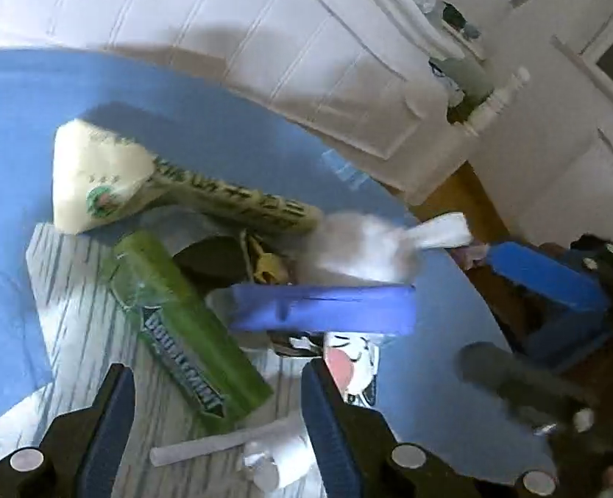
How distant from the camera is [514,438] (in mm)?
282

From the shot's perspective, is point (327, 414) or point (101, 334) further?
point (101, 334)

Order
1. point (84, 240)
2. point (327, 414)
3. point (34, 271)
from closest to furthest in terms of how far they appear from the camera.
point (327, 414) → point (34, 271) → point (84, 240)

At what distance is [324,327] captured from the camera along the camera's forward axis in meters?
0.179

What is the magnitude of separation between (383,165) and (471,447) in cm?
115.2

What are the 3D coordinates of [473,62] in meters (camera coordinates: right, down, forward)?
(0.487, -0.512, 1.134)

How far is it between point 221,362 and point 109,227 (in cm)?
8.1

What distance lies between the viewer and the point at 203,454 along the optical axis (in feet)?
0.498

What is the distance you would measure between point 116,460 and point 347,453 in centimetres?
5.2

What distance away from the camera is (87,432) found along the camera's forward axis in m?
0.079

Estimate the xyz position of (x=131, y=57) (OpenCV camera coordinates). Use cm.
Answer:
(-35.5, -41.4, 85.0)

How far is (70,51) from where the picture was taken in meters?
0.229

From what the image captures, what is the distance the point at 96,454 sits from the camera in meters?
0.076

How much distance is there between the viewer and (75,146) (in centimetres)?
16.1

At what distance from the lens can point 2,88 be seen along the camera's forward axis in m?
0.180

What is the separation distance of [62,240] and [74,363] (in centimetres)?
5.4

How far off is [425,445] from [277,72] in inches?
36.40

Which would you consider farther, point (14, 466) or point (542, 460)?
point (542, 460)

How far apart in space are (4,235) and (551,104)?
240.3cm

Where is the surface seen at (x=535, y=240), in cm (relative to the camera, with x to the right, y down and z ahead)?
(110.1, -4.4, 196.5)

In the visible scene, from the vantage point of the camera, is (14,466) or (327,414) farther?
(327,414)

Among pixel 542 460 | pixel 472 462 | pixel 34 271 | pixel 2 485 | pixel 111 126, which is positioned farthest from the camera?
pixel 542 460

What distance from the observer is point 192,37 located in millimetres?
856
